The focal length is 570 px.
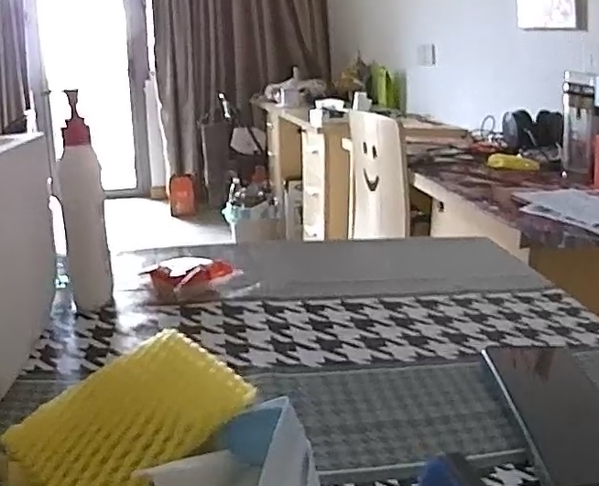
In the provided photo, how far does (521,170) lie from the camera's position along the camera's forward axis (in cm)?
118.8

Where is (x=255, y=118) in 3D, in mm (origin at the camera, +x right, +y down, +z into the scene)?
(-264, -808, 3585)

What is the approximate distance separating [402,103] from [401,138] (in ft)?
5.226

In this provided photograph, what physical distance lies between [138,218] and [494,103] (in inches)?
93.79

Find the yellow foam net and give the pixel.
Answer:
(122,441)

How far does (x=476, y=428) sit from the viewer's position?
0.331 metres

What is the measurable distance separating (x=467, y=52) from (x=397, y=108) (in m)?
0.751

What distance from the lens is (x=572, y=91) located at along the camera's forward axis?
1122mm

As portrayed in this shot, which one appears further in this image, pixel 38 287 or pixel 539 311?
pixel 539 311

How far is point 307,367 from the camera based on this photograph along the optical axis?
398 mm

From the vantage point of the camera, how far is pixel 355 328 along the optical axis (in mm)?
459

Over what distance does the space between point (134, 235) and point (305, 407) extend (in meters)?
2.953

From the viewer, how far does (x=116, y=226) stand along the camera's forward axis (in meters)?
3.316

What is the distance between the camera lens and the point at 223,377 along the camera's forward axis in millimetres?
274

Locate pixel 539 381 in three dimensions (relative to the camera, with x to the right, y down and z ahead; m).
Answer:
(0.169, 0.089, 0.356)

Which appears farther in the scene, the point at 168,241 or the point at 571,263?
the point at 168,241

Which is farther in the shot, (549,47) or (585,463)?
(549,47)

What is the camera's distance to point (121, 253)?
0.619 meters
